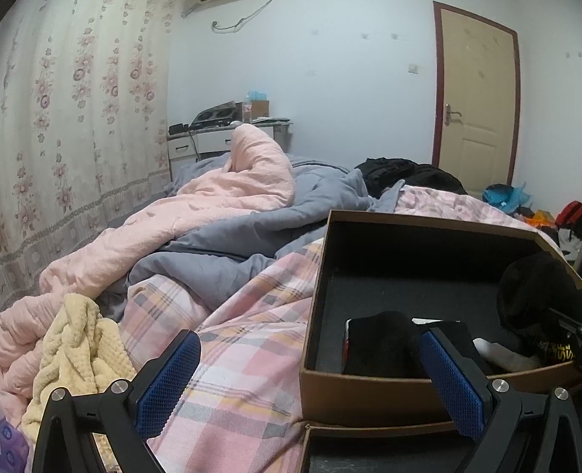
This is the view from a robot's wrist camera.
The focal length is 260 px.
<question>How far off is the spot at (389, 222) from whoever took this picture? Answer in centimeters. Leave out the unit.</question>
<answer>33</answer>
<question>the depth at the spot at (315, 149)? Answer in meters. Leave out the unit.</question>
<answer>2.38</answer>
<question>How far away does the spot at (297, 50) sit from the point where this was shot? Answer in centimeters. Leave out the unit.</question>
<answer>197</answer>
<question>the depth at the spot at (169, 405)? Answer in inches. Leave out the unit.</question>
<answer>3</answer>
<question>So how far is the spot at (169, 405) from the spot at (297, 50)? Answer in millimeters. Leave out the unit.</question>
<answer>2619</answer>
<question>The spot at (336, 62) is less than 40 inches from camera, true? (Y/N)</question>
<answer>N</answer>
